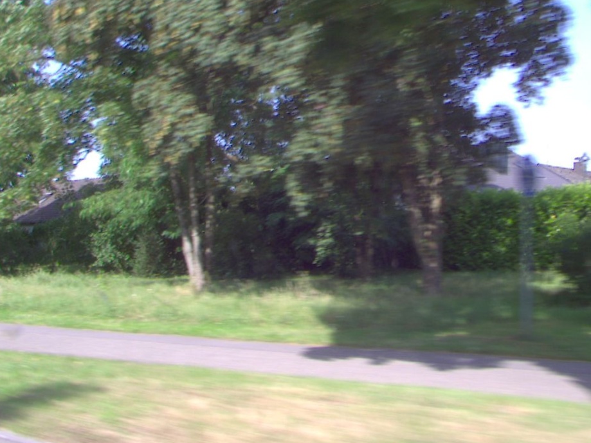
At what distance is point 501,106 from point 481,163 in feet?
3.05

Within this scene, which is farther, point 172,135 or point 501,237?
point 501,237

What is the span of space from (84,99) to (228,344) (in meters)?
8.34

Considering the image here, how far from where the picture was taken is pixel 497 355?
8.20 metres

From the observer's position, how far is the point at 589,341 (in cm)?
873

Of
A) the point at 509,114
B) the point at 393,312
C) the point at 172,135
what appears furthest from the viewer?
the point at 172,135

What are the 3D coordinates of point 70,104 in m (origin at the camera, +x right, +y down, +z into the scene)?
(-5.29, -2.65, 15.31)

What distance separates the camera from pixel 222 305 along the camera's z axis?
44.4ft

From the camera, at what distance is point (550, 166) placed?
49281mm

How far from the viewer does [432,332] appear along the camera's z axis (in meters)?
9.69

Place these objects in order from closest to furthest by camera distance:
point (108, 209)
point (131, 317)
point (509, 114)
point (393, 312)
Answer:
1. point (509, 114)
2. point (393, 312)
3. point (131, 317)
4. point (108, 209)

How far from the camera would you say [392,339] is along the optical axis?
30.6 feet

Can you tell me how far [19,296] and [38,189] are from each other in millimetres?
2738

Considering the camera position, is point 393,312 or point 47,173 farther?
point 47,173

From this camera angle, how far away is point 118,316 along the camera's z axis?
13.2 metres

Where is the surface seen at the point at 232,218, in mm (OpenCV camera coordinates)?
(-2262, -109, 23087)

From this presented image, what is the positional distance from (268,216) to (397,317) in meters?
16.4

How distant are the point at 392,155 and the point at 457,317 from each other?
3.58 m

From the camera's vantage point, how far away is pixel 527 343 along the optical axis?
8648 millimetres

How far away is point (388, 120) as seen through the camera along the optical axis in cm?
852

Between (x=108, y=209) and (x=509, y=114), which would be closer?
(x=509, y=114)

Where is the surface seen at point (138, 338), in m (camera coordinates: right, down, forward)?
(-2.55, 1.84, 10.43)

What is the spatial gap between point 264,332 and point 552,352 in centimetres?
463
